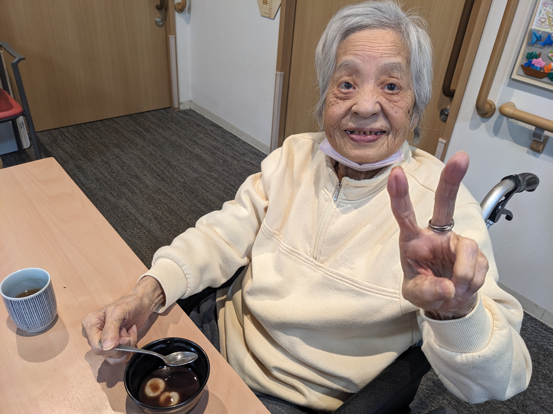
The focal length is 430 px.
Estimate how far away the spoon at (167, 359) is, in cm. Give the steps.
Opposite edges: (115, 350), (195, 359)
Actual size across the line of sight ≈ 11.2 cm
Size in pixels = √((195 - 115)² + (359 - 350)²) = 81 px
Depth = focal length × actual size / size in pixels = 430 × 11.2 / 81 = 59.5 cm
